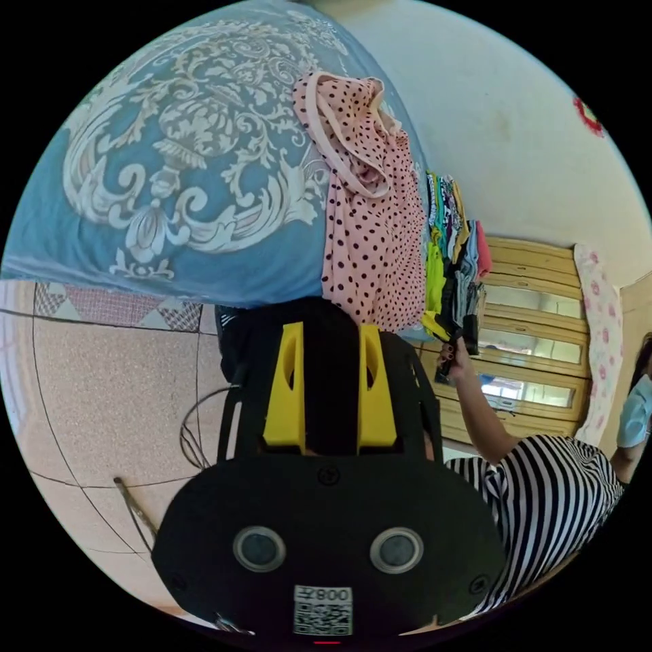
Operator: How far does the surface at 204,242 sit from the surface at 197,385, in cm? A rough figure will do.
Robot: Roughly 71 centimeters
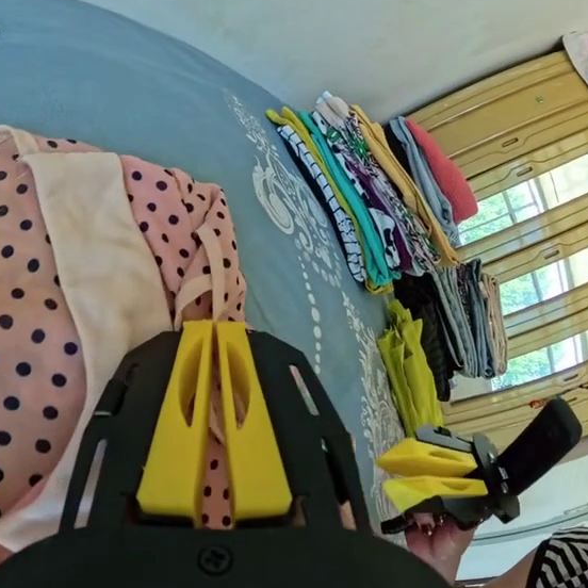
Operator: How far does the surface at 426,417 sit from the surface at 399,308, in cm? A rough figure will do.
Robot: Roughly 24 centimeters
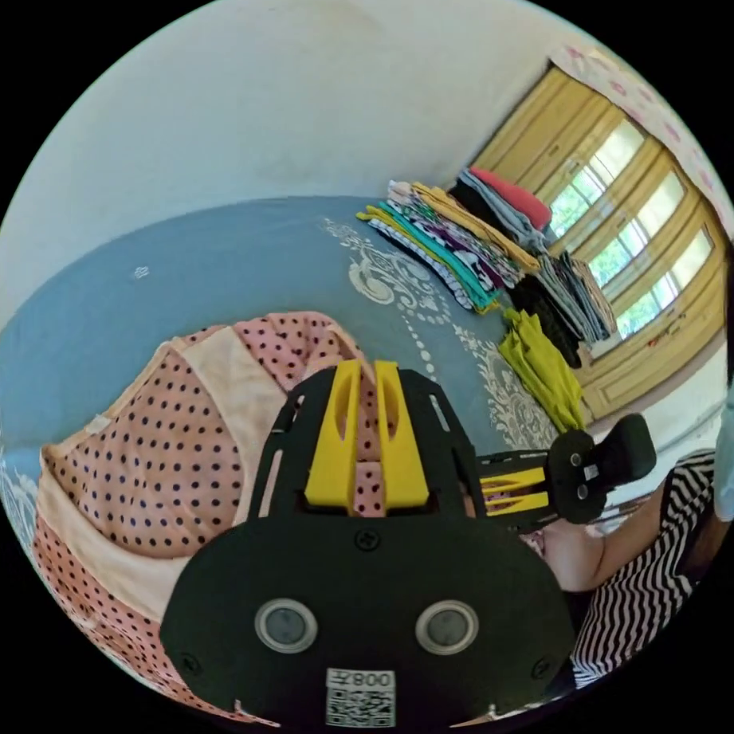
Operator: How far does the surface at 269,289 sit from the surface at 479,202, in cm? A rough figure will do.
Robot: Roughly 84 centimeters
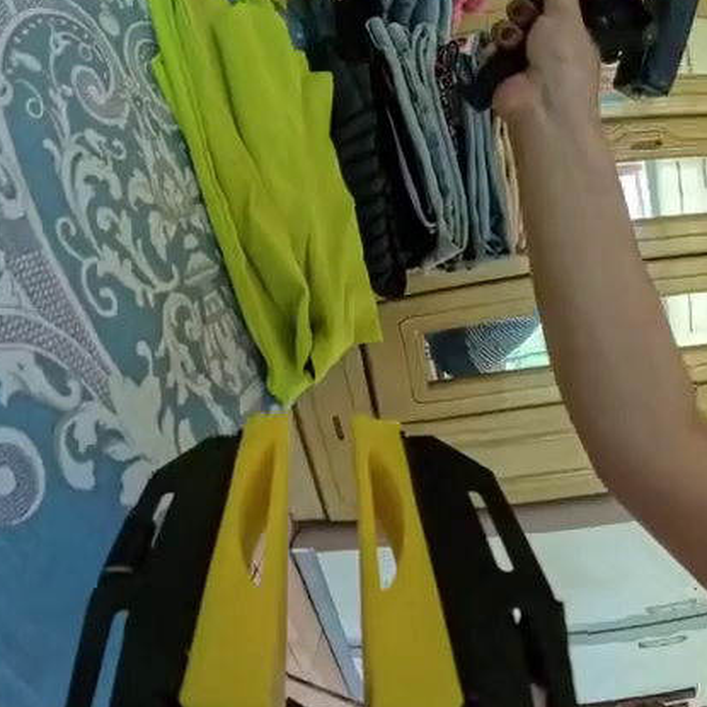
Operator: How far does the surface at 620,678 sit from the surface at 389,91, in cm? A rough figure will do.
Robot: Roughly 247 centimeters
